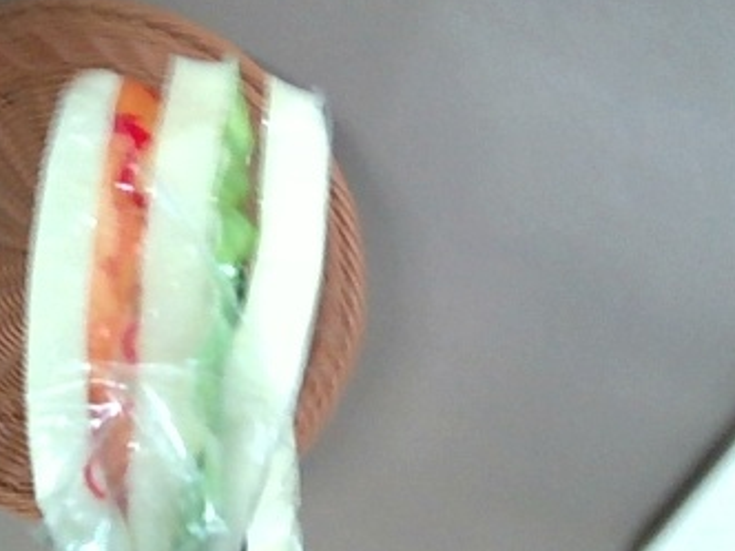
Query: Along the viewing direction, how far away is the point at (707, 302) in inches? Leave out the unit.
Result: 20
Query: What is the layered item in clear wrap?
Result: A sandwich
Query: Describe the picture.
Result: A sandwich with white bread and orange, red and green fillings, wrapped in clear plastic, lies on a round brown woven basket on a gray surface.
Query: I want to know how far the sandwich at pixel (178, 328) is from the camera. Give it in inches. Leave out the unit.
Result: 6
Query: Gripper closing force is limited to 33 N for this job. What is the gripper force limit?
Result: 33 N
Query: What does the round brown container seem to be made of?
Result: Woven wicker or rattan
